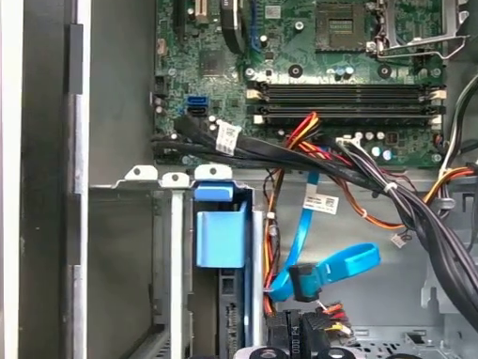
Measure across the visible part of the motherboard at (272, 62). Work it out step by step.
Actual span ≈ 24.3 cm
Edges: (156, 62), (442, 62)
Apparent span = 442 − 156 = 286 px
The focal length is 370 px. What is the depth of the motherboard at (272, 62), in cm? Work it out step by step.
Depth = focal length × actual span / apparent span = 370 × 24.3 / 286 = 31.4 cm
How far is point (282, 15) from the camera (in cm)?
31.8
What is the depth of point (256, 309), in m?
0.184
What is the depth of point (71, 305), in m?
0.164
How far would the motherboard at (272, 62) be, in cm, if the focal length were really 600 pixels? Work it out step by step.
Depth = focal length × actual span / apparent span = 600 × 24.3 / 286 = 51.0 cm
